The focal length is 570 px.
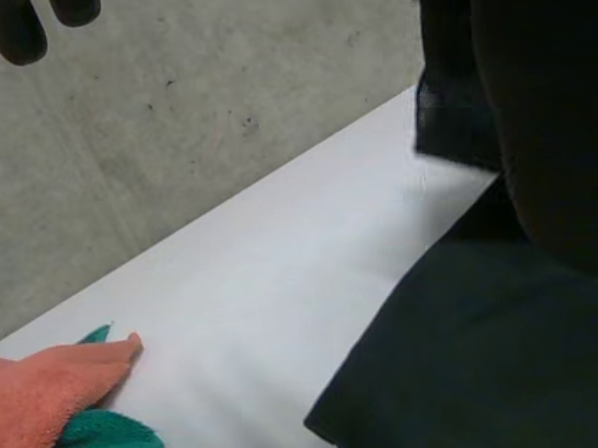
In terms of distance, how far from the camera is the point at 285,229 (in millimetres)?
542

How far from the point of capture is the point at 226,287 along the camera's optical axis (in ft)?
1.551

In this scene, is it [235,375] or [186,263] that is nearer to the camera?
[235,375]

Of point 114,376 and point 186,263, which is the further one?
point 186,263

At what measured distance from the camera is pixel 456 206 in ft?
1.431

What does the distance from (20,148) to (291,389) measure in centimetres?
45.2

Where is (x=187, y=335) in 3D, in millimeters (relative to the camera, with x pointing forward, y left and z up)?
(426, 84, -84)

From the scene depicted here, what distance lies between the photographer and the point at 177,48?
680 millimetres

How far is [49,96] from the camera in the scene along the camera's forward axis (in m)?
0.610

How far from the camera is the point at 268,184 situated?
71.8 cm

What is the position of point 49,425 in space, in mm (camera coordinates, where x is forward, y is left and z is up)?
(311, 139, -113)

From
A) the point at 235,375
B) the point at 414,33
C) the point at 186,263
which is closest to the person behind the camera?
the point at 235,375

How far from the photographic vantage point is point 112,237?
66.7 cm

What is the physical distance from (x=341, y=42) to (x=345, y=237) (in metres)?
0.435

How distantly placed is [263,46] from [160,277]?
354 mm

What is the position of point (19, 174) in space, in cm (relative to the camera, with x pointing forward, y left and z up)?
(60.3, 31.4, 5.5)

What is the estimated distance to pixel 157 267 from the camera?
0.606 m

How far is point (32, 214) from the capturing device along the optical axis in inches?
24.26

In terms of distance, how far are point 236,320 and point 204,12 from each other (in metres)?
0.447

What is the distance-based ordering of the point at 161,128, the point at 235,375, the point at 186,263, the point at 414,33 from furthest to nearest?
the point at 414,33, the point at 161,128, the point at 186,263, the point at 235,375

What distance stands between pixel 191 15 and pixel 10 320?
42.6cm

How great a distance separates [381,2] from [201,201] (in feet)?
1.335

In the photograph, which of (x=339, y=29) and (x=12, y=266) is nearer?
(x=12, y=266)
